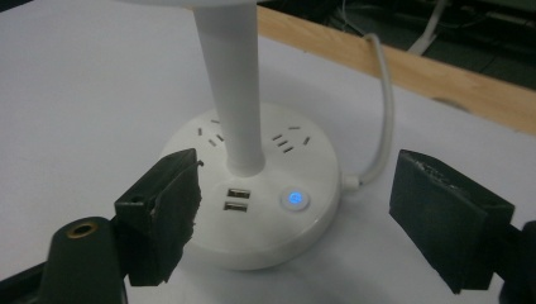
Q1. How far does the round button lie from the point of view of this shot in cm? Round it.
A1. around 16 centimetres

